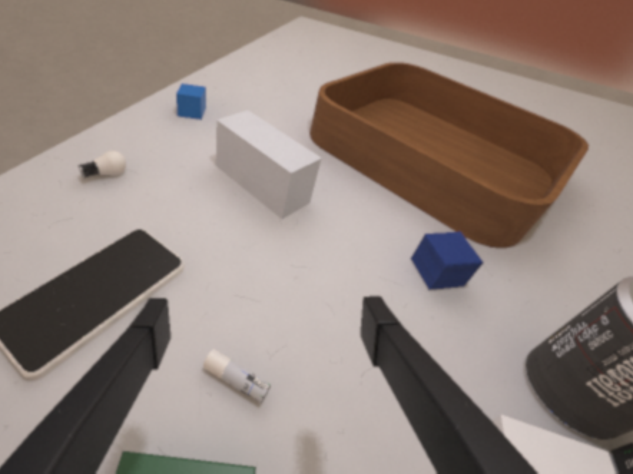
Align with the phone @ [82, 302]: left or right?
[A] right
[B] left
[B]
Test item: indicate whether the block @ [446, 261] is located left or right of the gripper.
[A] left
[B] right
[B]
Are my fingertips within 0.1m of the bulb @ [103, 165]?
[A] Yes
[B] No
[B]
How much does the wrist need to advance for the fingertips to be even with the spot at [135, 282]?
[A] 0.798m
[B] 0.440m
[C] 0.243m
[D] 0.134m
[D]
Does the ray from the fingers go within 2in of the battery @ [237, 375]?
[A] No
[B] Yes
[A]
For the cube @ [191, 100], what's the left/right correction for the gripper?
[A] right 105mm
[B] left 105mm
[B]
